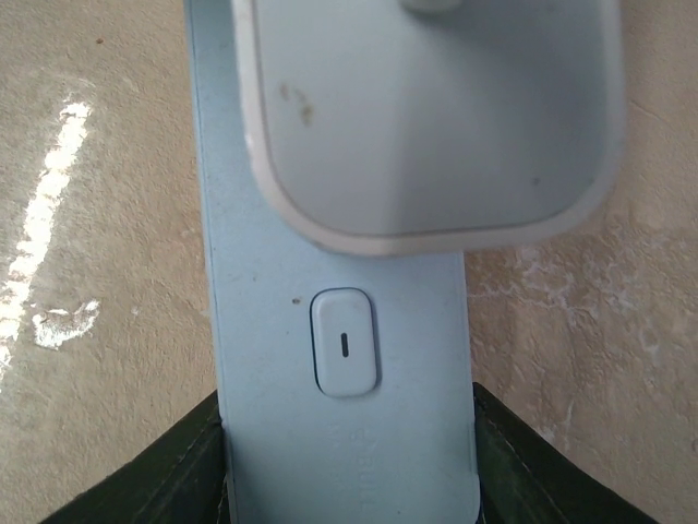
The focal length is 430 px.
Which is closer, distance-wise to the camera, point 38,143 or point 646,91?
point 38,143

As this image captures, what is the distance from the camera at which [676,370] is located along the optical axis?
0.116 metres

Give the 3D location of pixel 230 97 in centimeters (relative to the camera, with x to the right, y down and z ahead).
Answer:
(-2.1, -2.9, 7.5)

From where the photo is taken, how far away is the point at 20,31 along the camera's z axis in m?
0.107

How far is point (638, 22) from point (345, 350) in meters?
0.141

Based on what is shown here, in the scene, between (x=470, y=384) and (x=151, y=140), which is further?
(x=151, y=140)

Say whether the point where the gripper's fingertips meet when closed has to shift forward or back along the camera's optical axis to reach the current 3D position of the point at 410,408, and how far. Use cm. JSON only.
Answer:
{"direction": "back", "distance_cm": 2.1}

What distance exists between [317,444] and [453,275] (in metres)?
0.038

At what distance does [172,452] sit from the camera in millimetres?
65

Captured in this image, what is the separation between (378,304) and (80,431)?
75 mm

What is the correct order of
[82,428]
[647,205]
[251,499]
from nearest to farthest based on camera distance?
[251,499] < [82,428] < [647,205]

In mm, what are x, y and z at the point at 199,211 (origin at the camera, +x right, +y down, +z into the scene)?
(-37, -12, 106)

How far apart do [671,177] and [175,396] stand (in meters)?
0.150

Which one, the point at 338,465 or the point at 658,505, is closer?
the point at 338,465

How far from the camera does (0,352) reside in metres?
0.095

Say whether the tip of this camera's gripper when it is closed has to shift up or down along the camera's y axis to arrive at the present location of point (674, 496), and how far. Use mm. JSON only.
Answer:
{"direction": "down", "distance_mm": 28}

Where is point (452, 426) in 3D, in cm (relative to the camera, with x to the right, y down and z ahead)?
(1.8, 2.9, 7.5)

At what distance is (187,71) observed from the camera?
0.111m

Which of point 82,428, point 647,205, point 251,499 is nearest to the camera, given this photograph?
point 251,499

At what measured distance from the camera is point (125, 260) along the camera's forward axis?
0.102 metres

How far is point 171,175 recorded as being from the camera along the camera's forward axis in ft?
0.349

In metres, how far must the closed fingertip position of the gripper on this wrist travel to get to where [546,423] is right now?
0.053

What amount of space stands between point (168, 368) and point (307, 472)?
0.148 feet

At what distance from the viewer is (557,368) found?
11.2 centimetres

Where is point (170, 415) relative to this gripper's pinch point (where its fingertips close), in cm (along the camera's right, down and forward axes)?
(-4.2, 0.3, 0.2)

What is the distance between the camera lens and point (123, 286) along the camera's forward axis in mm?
101
